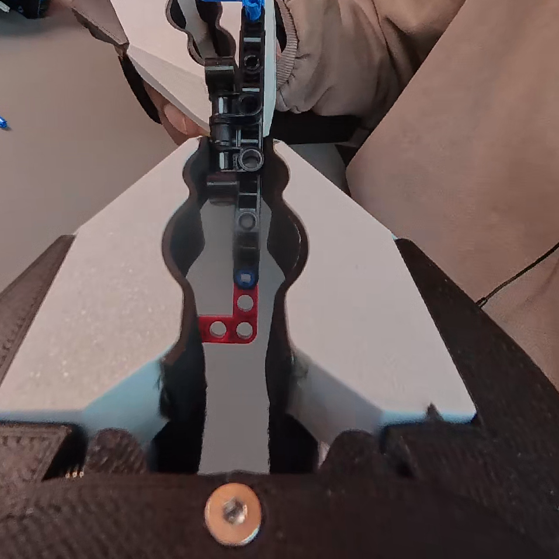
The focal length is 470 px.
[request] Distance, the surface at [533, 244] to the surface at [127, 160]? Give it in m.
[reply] 0.238 metres
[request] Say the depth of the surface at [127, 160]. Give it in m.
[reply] 0.288 metres
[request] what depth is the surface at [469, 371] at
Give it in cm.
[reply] 7.6 centimetres
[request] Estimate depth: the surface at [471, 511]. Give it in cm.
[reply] 5.8 centimetres
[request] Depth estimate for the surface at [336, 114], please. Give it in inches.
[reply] 15.7 inches
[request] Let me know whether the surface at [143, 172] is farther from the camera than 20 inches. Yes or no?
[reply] no
